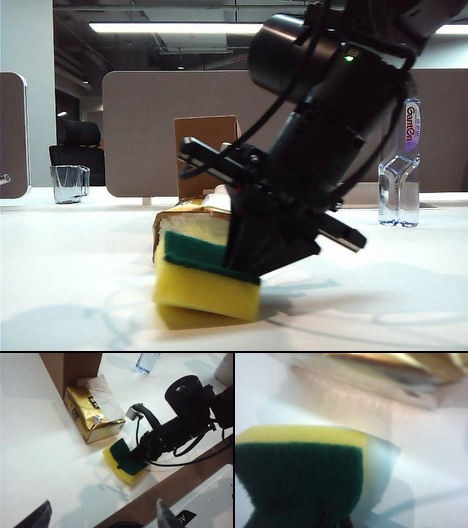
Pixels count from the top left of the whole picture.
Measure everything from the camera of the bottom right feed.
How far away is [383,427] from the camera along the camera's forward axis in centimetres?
8.4

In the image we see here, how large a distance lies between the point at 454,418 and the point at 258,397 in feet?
0.42

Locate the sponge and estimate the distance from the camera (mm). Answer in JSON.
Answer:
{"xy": [300, 473], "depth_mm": 96}

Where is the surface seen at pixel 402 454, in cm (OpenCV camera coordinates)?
(2.4, 0.7, 8.1)

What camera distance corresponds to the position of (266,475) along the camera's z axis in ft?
0.32

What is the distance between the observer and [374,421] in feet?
0.28

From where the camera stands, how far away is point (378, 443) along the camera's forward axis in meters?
0.09

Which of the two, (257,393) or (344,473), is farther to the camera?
(257,393)

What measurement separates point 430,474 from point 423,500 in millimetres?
13

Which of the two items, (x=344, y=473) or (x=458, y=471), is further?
(x=344, y=473)

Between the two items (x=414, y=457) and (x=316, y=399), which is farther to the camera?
(x=316, y=399)

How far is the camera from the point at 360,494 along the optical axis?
0.303 feet

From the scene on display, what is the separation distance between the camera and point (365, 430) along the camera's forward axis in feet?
0.29

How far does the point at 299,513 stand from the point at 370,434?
6.1 centimetres

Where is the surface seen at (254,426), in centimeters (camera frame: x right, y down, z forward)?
(-7.5, -1.0, 12.7)

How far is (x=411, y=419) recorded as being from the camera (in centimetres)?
7.8

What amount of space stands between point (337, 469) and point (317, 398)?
0.04 m

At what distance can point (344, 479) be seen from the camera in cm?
9.2
